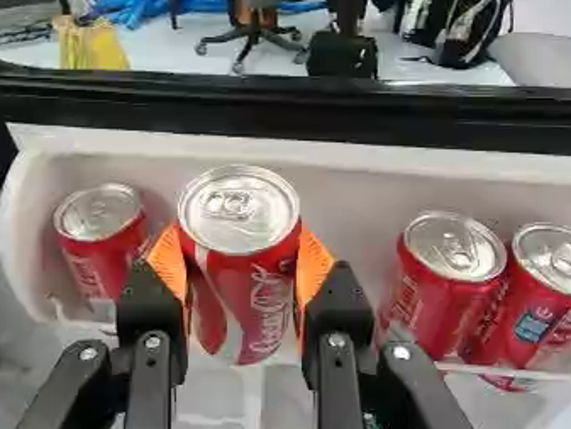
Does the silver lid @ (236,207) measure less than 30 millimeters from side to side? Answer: no
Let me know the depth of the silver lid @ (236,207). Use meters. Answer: 0.178 meters
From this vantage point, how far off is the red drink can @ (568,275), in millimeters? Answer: 209 millimeters
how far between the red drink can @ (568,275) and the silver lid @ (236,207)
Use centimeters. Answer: 17.9 centimeters
